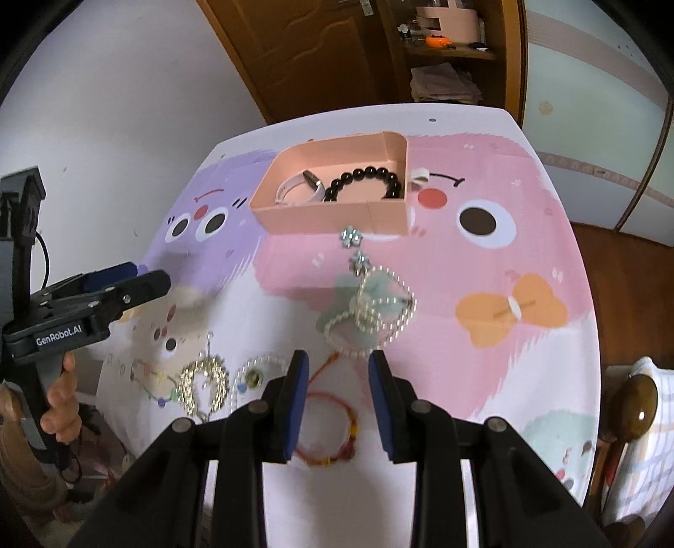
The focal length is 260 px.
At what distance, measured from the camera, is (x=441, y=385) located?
177mm

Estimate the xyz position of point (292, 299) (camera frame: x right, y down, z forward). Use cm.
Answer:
(-4.5, 0.9, 25.2)

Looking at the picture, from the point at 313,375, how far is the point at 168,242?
1.213 feet

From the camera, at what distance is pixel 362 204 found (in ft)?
0.743

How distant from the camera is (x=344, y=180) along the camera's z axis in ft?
0.982

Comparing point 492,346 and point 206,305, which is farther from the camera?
point 206,305

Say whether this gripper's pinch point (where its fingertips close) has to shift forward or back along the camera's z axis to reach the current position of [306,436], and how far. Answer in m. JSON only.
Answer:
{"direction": "forward", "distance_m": 0.056}

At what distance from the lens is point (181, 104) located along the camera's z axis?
0.781 meters

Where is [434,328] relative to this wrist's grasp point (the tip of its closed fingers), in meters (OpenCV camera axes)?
(0.079, -0.005, 0.072)

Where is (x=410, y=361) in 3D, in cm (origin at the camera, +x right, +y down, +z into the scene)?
(5.7, 5.6, 19.4)

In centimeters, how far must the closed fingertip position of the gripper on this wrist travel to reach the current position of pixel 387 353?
8.4

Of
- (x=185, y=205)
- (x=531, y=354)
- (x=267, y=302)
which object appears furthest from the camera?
(x=185, y=205)

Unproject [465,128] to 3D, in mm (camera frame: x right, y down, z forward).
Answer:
(203, -258, 315)

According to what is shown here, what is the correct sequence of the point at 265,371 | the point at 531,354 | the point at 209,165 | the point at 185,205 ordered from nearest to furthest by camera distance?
the point at 531,354 → the point at 265,371 → the point at 185,205 → the point at 209,165

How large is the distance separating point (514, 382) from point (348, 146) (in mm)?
324

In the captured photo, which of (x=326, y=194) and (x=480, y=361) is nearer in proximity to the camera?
(x=480, y=361)

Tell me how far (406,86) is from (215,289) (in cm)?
140.8

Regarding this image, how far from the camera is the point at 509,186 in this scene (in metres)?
0.245

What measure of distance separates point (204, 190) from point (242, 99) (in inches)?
47.36

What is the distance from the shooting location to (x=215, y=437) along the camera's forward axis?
0.206 ft

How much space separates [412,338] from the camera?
20.2 centimetres

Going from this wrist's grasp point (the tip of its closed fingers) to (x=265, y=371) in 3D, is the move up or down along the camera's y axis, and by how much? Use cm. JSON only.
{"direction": "down", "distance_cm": 3.8}

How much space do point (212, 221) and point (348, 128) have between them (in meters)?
0.277

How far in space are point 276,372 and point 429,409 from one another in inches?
6.76

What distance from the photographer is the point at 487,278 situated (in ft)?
0.676

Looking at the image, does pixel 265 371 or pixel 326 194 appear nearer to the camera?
pixel 265 371

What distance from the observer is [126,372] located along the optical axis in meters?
0.276
